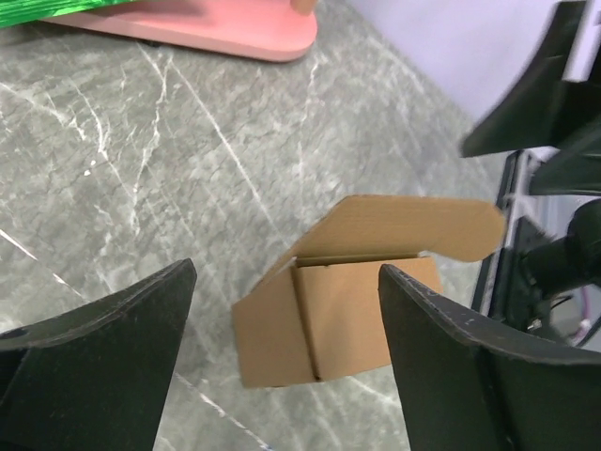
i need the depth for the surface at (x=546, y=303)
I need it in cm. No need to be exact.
approx. 46 cm
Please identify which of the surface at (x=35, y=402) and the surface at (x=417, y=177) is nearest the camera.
the surface at (x=35, y=402)
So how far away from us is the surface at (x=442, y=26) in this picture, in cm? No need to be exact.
approx. 60 cm
